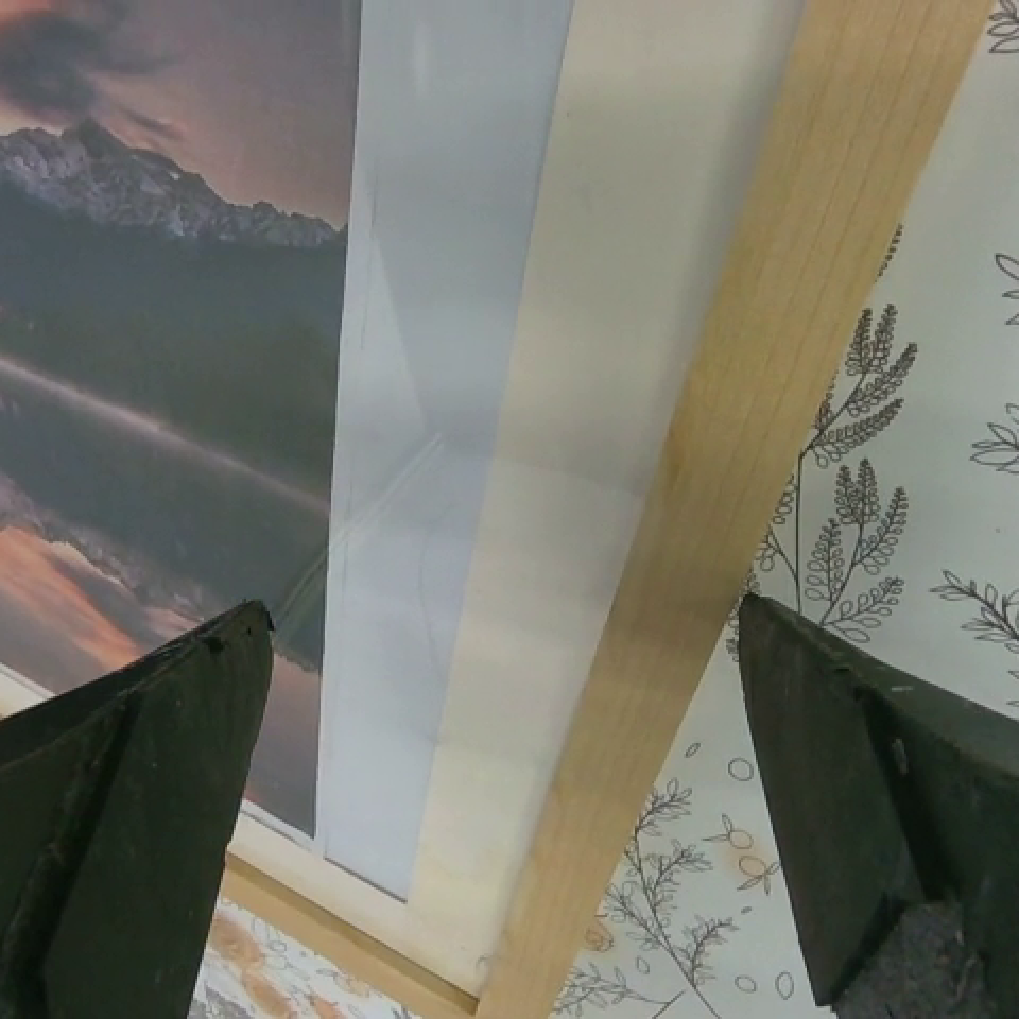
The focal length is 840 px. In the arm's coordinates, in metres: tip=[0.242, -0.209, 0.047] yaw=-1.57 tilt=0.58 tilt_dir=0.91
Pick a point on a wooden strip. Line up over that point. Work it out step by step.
Wooden strip: at (875, 64)
Going straight down, the gripper lands at: (576, 533)
Error right in the picture ≈ 0.042 m
Error up in the picture ≈ 0.088 m
Picture right, in the arm's axes = (cos(yaw), sin(yaw)) = (cos(-1.57), sin(-1.57)) = (0.001, -1.000)
Picture up, in the arm's axes = (-sin(yaw), cos(yaw)) = (1.000, 0.001)
Move = error right · picture right + error up · picture up = 0.042 · (0.001, -1.000) + 0.088 · (1.000, 0.001) = (0.088, -0.042) m
Goal = tip + move = (0.242, -0.209) + (0.088, -0.042) = (0.330, -0.251) m
Distance to move = √(0.088² + (-0.042)²) = 0.098 m
Lined up already (within 0.02 m)? 0.098 ≥ 0.02, so no
